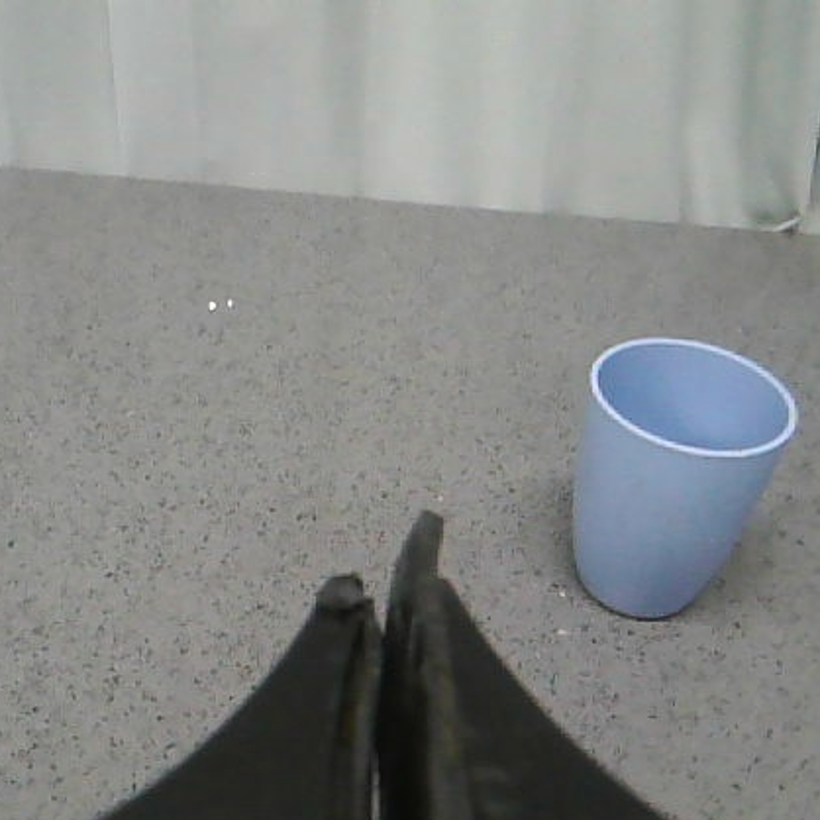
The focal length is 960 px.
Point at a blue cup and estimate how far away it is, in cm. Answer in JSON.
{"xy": [673, 477], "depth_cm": 35.6}
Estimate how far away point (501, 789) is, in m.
0.07
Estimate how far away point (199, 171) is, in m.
0.75
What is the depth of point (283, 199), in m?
0.74
